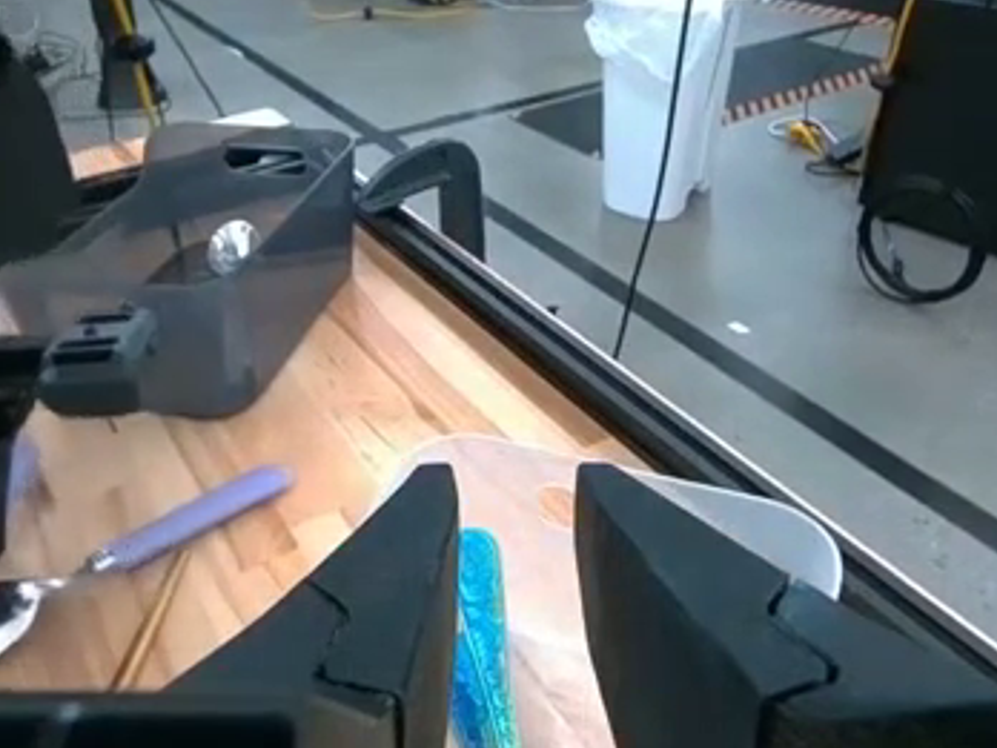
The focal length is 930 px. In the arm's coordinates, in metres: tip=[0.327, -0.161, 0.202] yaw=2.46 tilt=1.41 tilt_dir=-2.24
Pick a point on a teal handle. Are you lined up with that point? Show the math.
Teal handle: pixel (482, 660)
Where the gripper would land if it went straight down: below the picture
Error right in the picture ≈ -0.005 m
Error up in the picture ≈ 0.119 m
Picture right, in the arm's axes = (cos(yaw), sin(yaw)) = (cos(2.46), sin(2.46)) = (-0.777, 0.630)
Picture up, in the arm's axes = (-sin(yaw), cos(yaw)) = (-0.630, -0.777)
Move = error right × picture right + error up × picture up = -0.005 × (-0.777, 0.630) + 0.119 × (-0.630, -0.777) = (-0.071, -0.096) m
Target = tip + move = (0.327, -0.161) + (-0.071, -0.096) = (0.256, -0.257) m
Distance to move = √((-0.071)² + (-0.096)²) = 0.119 m
Lined up (within 0.02 m)? 0.119 ≥ 0.02, so no
